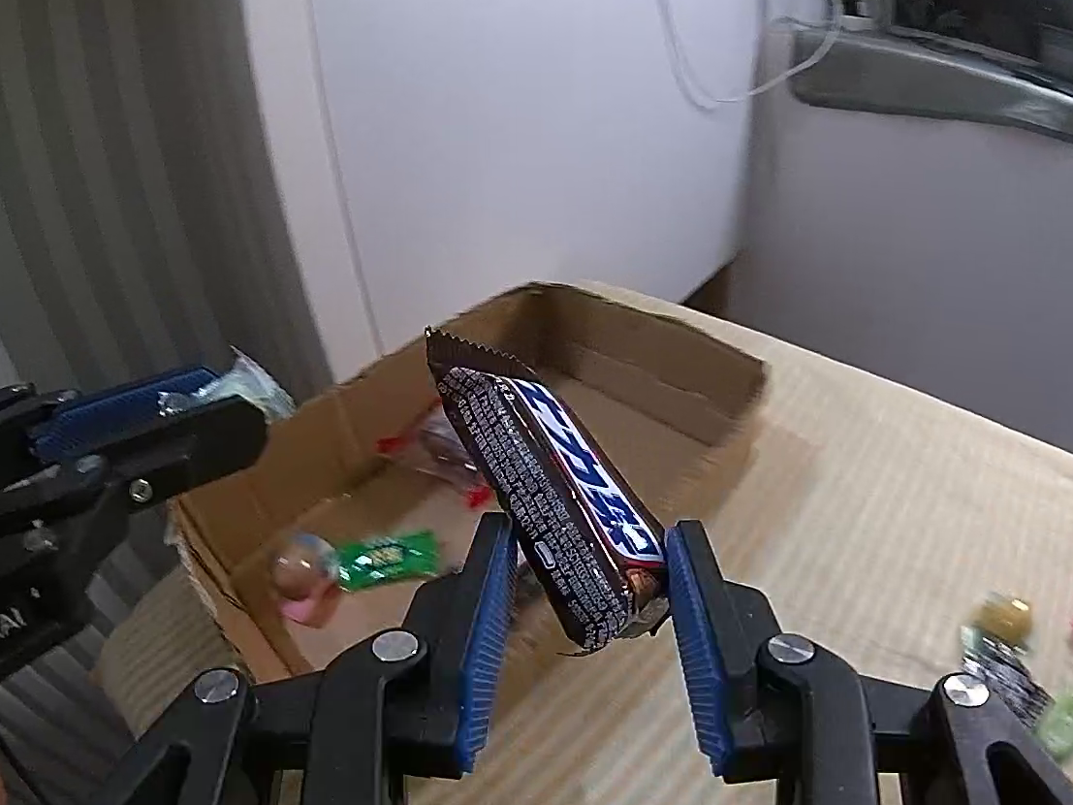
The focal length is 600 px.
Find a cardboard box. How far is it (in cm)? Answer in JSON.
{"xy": [665, 396], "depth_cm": 33.4}
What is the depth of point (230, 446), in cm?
11.8
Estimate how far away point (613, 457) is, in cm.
31.8
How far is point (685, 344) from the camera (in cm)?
31.3
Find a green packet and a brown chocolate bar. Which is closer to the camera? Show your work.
Green packet: pixel (385, 558), depth ≈ 25.5 cm
Brown chocolate bar: pixel (589, 540), depth ≈ 10.5 cm
Depths: 10.5 < 25.5
Answer: brown chocolate bar
